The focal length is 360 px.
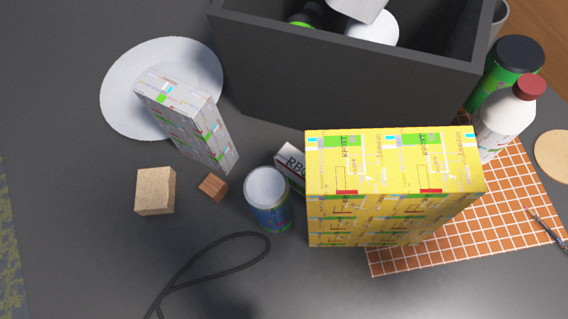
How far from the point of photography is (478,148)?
0.505 meters

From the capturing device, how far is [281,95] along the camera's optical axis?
1.688 ft

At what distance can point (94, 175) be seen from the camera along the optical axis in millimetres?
589

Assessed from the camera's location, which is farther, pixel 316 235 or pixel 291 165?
pixel 291 165

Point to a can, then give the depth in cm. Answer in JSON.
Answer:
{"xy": [270, 199], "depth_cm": 40.9}

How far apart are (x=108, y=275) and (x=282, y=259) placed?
0.824 ft

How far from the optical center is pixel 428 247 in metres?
0.504

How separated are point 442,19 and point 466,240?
32.0 centimetres

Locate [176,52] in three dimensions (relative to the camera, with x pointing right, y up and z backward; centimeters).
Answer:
(-19.7, 19.6, -66.9)

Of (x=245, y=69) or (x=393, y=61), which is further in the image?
(x=245, y=69)

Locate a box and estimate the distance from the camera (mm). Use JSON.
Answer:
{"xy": [388, 183], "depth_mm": 303}

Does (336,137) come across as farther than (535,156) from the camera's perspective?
No

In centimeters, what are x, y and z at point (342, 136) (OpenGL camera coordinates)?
(5.2, 2.1, -32.4)

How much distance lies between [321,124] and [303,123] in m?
0.031

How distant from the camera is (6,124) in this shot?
0.644 m

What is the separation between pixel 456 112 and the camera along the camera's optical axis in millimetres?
416

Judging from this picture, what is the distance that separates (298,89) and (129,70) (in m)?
0.351

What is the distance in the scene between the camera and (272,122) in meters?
0.601

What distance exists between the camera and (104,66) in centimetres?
68.1
